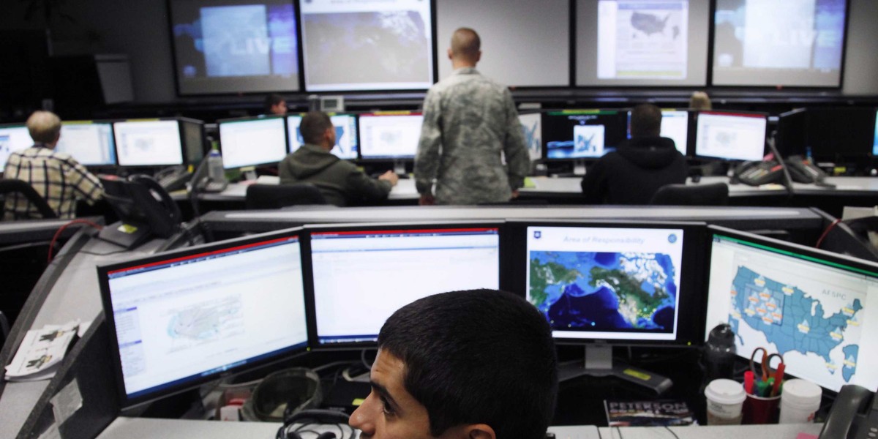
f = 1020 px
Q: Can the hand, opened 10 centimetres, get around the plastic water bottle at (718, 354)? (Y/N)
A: Y
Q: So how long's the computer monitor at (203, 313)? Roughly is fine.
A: I make the computer monitor at (203, 313) about 46 centimetres.
